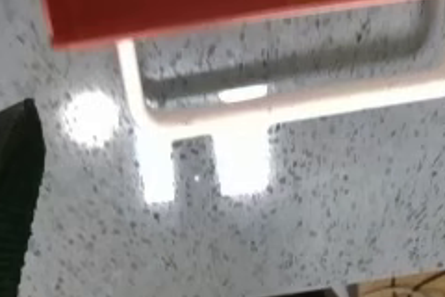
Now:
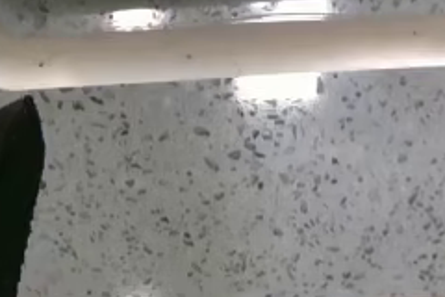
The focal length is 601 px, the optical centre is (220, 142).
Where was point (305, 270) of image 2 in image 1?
[332, 260]
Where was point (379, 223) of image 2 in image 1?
[378, 219]
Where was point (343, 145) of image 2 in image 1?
[350, 166]
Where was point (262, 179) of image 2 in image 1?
[300, 195]
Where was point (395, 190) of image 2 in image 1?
[386, 193]
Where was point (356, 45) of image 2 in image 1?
[360, 95]
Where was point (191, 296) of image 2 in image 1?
[256, 290]
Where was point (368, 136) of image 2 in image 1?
[364, 158]
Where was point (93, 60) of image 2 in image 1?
[216, 117]
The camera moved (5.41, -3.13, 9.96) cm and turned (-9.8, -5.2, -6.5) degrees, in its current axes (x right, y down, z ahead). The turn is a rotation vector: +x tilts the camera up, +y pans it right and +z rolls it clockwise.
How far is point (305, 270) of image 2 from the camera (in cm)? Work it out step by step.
In image 1: (332, 260)
Lens distortion: small
Without the rotation = (332, 260) rotated by (9.8, 5.2, 6.5) degrees = (378, 172)
Disparity in y = 172 - 270 = -98 px
Pixels from centre = 172 - 142 = 30 px
Depth = (focal length * move down - pixels from centre * move ahead) / disparity = (601 * (-3.13) - 30 * 9.96) / (-98) = (-1881.13 - 298.8) / (-98) = -2179.93 / (-98) = 22.2 cm
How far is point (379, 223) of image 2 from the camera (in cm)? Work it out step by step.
In image 1: (378, 219)
Lens distortion: small
Without the rotation = (378, 219) rotated by (9.8, 5.2, 6.5) degrees = (432, 137)
Disparity in y = 137 - 223 = -86 px
Pixels from centre = 137 - 142 = -5 px
Depth = (focal length * move down - pixels from centre * move ahead) / disparity = (601 * (-3.13) - (-5) * 9.96) / (-86) = (-1881.13 - (-49.8)) / (-86) = -1831.33 / (-86) = 21.3 cm
